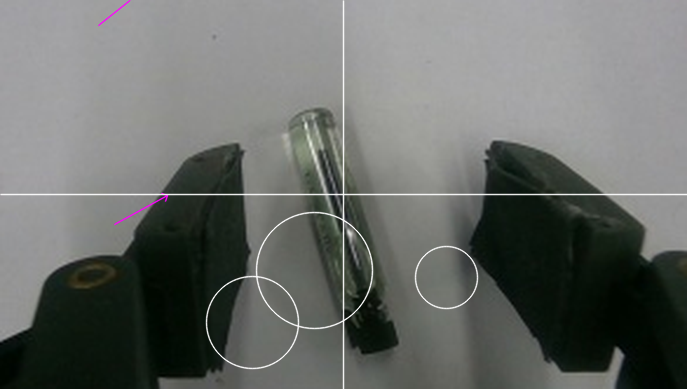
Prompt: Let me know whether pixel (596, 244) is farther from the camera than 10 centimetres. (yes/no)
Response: no

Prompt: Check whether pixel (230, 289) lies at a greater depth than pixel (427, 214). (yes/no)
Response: no

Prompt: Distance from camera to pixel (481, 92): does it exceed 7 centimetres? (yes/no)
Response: yes

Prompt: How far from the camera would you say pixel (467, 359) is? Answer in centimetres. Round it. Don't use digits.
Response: ten centimetres

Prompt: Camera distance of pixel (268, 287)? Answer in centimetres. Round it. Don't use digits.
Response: eleven centimetres

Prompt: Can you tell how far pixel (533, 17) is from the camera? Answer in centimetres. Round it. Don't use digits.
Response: twelve centimetres

